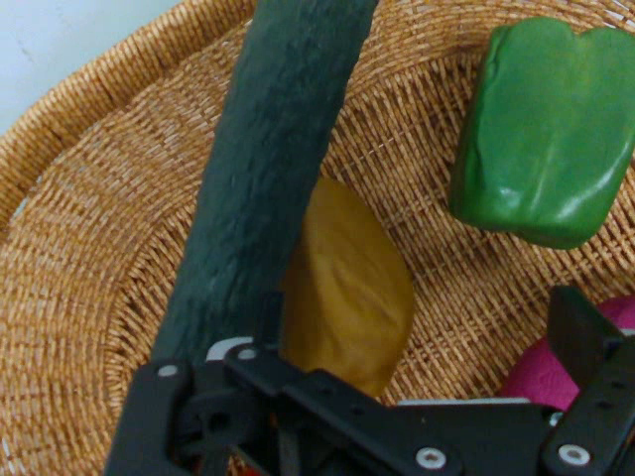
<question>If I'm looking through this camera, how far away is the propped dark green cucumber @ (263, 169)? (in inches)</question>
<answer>7.6 inches</answer>
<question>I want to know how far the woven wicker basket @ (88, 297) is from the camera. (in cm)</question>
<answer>28.8 centimetres</answer>
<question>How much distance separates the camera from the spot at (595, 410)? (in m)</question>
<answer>0.107 metres</answer>
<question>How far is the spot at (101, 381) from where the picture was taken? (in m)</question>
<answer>0.285 metres</answer>
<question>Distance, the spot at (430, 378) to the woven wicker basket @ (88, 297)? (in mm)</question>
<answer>163 millimetres</answer>
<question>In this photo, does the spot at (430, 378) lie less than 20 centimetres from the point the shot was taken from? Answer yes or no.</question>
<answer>no</answer>
